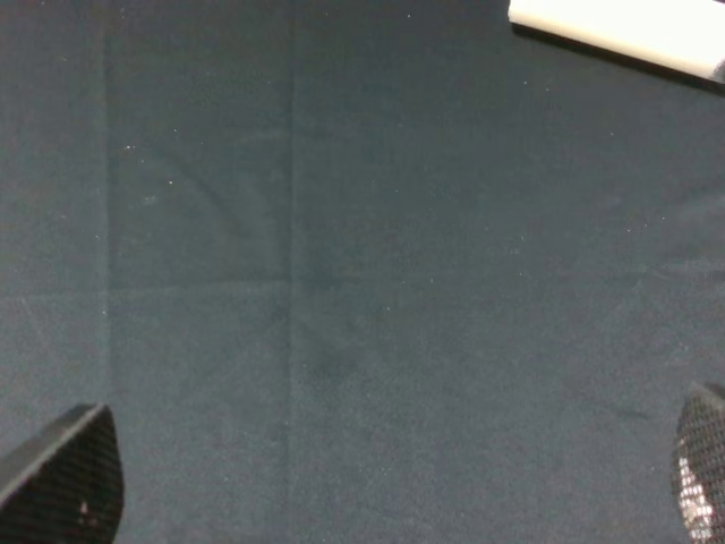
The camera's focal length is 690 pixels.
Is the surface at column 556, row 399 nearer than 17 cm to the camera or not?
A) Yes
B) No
B) No
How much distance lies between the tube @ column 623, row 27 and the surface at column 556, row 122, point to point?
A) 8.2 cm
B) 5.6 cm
A) 8.2 cm
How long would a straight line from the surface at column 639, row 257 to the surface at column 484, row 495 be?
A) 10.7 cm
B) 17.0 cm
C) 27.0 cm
B) 17.0 cm
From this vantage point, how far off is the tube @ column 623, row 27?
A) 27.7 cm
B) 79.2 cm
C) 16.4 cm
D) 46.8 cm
D) 46.8 cm
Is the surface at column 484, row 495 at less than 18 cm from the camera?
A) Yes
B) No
B) No
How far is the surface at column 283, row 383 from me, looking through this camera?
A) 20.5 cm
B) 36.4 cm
B) 36.4 cm
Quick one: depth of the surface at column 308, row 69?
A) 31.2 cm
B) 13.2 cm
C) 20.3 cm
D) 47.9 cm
D) 47.9 cm
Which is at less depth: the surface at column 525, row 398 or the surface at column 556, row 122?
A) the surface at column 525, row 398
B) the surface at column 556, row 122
A) the surface at column 525, row 398
